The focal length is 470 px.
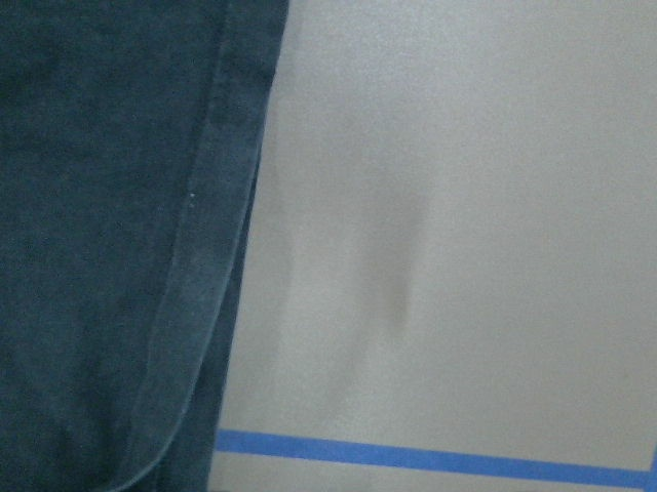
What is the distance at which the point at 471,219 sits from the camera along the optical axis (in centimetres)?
20.6

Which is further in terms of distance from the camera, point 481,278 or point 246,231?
point 481,278

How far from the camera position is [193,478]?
0.598 ft

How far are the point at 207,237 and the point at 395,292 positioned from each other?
0.082 m

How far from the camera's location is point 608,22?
0.209 meters

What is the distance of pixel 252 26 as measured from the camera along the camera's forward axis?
0.563 feet

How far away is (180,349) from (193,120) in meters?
0.083

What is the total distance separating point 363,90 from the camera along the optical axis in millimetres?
190

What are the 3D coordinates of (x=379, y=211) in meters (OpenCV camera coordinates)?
(0.021, -0.014, 0.197)

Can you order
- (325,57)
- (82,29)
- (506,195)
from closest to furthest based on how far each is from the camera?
(82,29) < (325,57) < (506,195)

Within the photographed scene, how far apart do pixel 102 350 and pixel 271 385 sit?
0.217ft

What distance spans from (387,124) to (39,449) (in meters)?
0.178

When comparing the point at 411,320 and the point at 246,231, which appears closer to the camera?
the point at 246,231

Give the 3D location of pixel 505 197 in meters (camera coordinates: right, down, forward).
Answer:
(0.077, -0.021, 0.208)

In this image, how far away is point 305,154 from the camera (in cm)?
18.8

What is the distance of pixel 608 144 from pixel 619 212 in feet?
0.107

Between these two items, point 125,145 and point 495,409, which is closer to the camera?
point 125,145

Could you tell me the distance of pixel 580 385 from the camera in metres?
0.227

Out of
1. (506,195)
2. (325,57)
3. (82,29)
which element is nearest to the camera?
(82,29)

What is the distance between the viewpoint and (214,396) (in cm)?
17.9

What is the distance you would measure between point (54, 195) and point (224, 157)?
0.192 feet

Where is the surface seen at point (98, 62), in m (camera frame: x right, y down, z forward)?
(-0.077, -0.061, 0.158)

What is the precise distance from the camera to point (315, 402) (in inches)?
7.88
